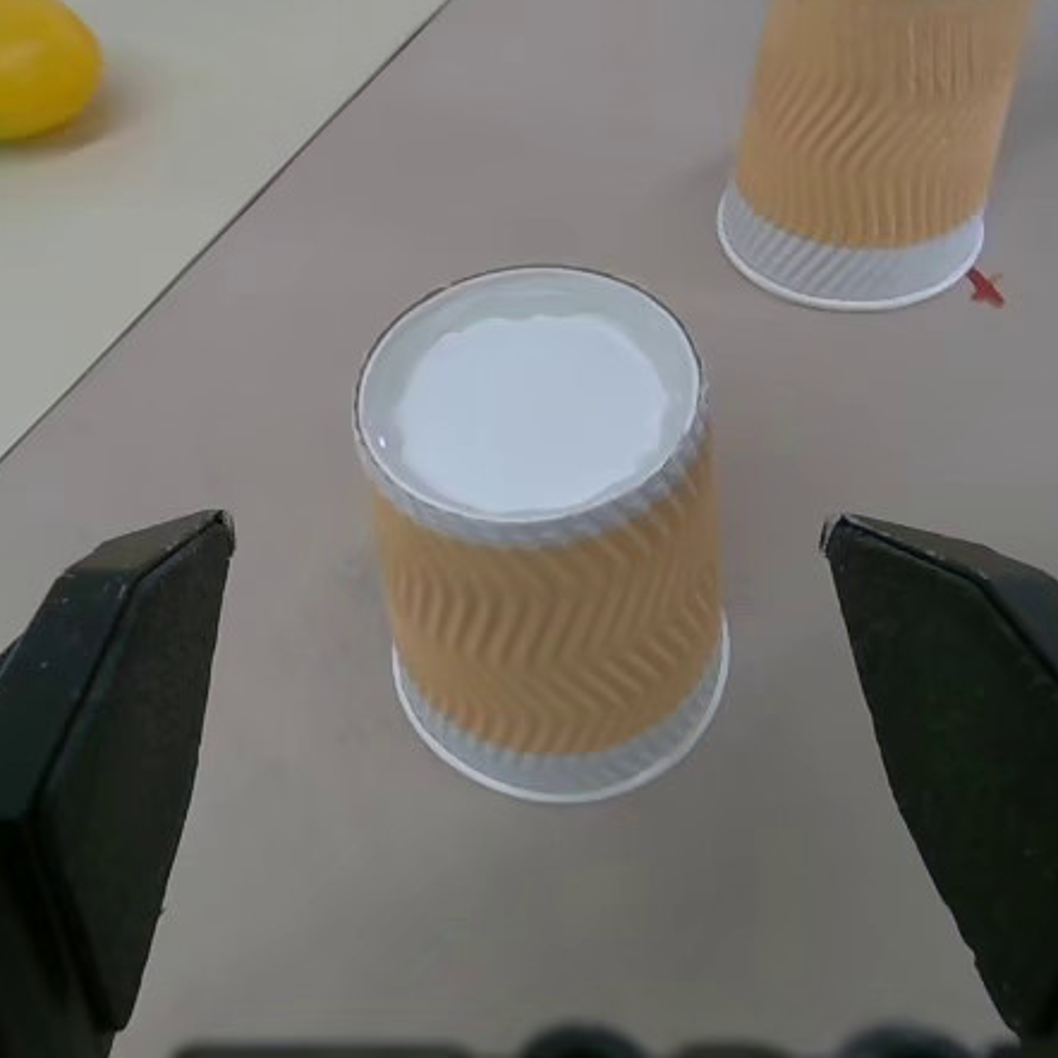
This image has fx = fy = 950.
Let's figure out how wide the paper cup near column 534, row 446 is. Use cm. 5.6
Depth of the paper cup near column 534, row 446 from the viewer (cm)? 14.4
